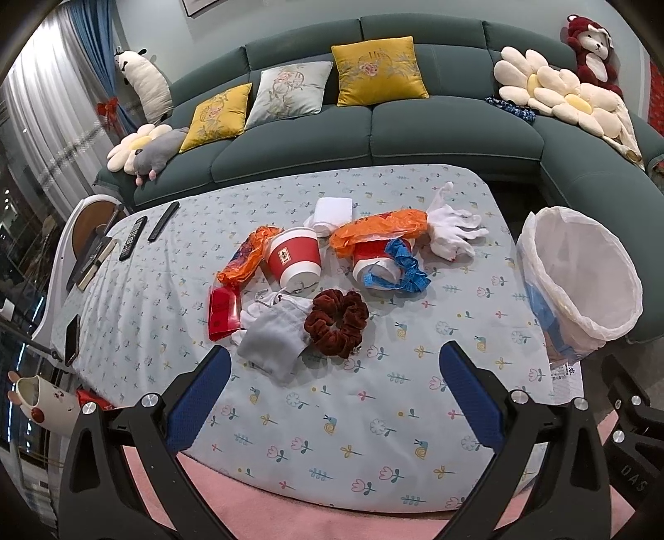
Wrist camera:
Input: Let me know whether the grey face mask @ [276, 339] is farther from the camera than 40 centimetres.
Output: no
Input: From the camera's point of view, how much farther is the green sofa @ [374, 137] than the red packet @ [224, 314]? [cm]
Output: 47.7 centimetres
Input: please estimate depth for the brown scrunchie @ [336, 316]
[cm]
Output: 29.5 centimetres
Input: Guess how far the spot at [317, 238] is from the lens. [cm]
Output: 41.0 centimetres
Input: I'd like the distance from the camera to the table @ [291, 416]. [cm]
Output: 24.3 centimetres
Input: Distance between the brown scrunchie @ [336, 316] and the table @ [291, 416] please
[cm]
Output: 12.7 centimetres
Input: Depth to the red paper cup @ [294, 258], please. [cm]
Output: 34.4 centimetres
